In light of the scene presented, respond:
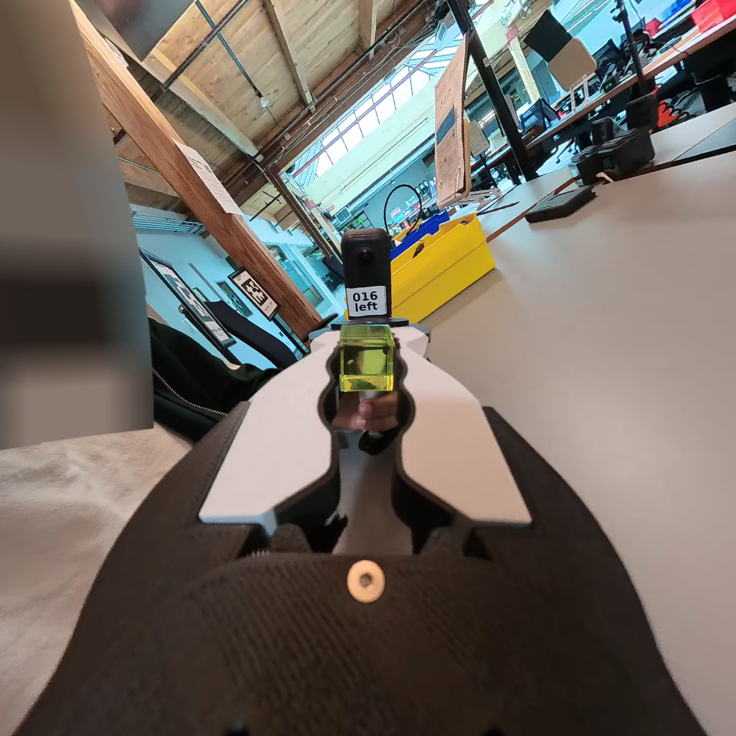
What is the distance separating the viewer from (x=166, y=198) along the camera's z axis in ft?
15.233

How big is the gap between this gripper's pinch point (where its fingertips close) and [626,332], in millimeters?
222

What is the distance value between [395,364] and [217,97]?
5364mm

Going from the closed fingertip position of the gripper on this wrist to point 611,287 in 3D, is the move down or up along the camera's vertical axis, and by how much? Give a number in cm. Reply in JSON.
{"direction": "up", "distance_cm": 7.0}

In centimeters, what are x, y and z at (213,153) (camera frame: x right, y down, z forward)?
(-233.9, -323.7, 466.9)

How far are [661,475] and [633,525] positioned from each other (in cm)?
3.0

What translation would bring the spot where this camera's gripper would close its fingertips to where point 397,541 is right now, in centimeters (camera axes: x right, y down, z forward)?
(2.1, 12.8, 7.0)

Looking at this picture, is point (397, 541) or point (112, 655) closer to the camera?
point (112, 655)

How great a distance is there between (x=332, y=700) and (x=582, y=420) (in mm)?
218

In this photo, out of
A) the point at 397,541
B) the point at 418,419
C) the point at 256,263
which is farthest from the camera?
the point at 256,263

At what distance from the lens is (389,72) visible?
496.5cm

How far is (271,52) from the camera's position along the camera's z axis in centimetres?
380.7

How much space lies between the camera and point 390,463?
0.291 meters

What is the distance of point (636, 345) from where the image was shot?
222 millimetres

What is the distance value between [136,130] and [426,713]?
2363 mm

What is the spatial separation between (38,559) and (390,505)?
0.702 feet

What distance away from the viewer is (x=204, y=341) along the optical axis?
12.841 feet

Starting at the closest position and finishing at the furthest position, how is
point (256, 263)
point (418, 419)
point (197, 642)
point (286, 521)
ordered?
point (197, 642), point (286, 521), point (418, 419), point (256, 263)

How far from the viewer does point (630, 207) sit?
1.353 feet

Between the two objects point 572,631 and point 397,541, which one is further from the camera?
point 397,541

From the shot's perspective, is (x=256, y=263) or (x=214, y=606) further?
(x=256, y=263)

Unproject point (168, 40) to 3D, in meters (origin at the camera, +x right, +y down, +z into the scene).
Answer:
(-1.845, -3.031, 2.861)

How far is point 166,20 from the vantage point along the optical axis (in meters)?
1.631

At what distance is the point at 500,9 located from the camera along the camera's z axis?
4921 mm

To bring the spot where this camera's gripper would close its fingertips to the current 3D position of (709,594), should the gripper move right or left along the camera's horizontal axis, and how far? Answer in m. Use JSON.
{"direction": "right", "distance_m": 0.124}

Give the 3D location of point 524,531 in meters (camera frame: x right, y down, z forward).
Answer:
(0.032, 0.033, 0.063)

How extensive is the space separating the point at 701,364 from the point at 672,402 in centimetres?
3.3
